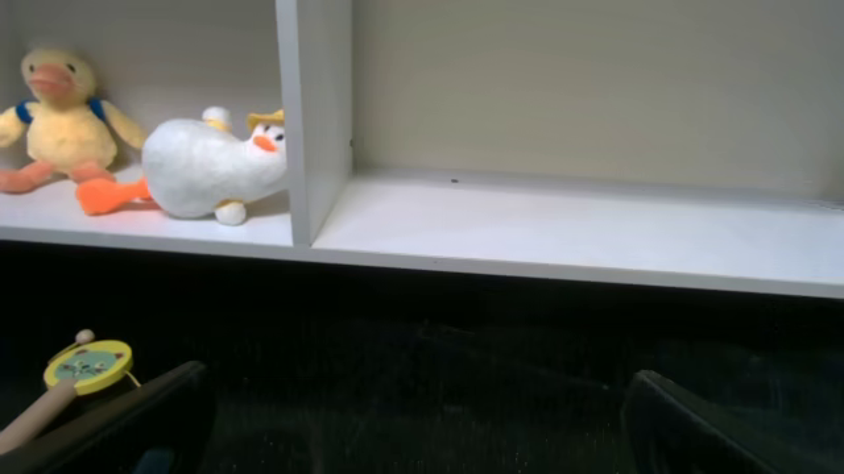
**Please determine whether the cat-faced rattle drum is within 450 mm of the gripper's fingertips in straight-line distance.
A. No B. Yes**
B. Yes

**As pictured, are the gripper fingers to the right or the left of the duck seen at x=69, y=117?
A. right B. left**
A. right

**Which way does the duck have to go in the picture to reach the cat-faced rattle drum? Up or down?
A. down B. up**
A. down

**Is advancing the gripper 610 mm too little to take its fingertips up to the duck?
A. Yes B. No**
B. No

